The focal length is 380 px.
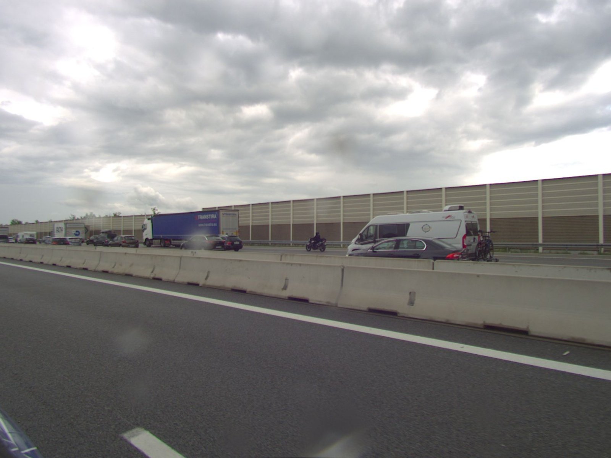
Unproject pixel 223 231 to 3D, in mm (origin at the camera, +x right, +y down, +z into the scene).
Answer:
(-8172, 216, 38036)

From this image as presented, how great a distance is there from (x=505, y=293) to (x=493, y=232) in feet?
37.2

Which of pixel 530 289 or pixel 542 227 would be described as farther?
pixel 542 227

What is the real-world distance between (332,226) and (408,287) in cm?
3892

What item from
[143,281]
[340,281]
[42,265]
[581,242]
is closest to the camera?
[340,281]

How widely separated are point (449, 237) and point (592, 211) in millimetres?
20513

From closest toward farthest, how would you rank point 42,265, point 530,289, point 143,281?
point 530,289 < point 143,281 < point 42,265

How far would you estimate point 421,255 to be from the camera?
1318 centimetres

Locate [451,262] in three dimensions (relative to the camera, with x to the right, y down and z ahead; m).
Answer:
(3.99, 0.89, 10.52)

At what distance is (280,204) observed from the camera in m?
51.4

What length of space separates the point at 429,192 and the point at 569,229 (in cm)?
1210

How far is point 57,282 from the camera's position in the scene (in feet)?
40.5

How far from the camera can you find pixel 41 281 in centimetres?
1252

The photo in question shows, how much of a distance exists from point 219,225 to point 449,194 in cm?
2280

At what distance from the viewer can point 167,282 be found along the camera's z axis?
11474mm

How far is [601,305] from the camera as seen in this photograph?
496 cm

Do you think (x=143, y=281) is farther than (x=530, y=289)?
Yes

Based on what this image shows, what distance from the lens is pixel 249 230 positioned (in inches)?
2164

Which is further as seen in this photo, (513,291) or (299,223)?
(299,223)

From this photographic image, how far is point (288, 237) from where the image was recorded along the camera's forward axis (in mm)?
50046

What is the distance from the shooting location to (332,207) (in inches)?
1800

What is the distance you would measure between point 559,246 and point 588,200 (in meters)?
4.53

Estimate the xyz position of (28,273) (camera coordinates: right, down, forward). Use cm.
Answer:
(-1126, 177, 1532)
